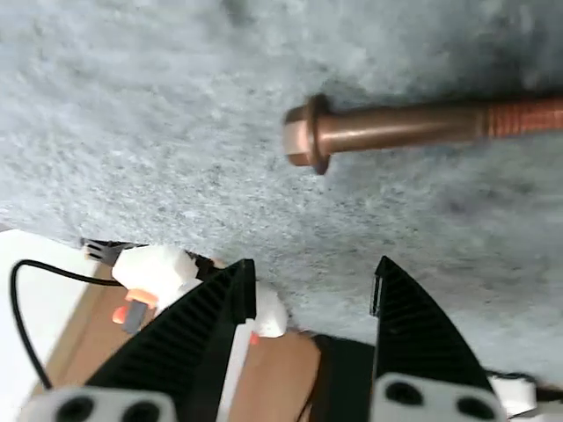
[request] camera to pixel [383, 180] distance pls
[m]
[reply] 0.136 m
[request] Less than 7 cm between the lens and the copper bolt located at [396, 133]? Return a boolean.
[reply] false
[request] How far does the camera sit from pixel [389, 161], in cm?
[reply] 12.7 cm
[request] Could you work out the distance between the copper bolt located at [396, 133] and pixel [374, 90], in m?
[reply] 0.013 m
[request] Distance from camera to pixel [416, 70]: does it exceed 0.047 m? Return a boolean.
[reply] true
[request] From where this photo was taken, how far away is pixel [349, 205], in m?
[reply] 0.153 m
